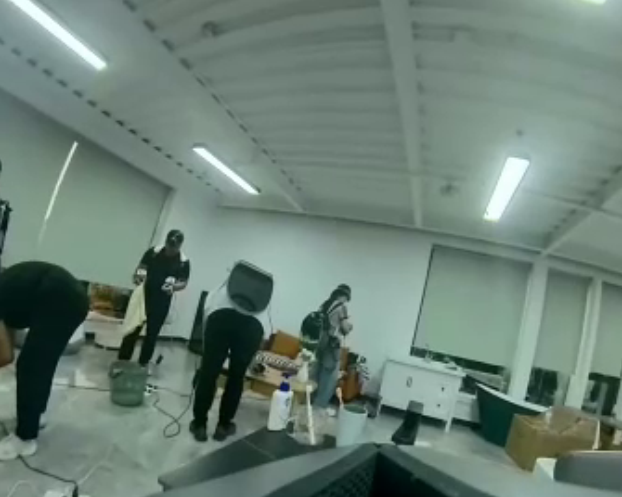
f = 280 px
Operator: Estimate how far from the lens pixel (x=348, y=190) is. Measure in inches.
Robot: Around 156.8 in.
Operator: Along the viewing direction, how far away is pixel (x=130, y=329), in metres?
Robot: Around 2.671 m.
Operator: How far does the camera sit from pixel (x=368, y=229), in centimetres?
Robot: Around 445.3 cm.
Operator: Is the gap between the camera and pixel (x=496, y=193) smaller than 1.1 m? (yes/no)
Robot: No.
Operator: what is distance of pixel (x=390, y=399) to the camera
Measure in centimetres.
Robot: Around 301.3 cm.
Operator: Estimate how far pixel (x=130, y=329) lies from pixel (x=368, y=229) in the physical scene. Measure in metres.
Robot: Around 3.472 m.
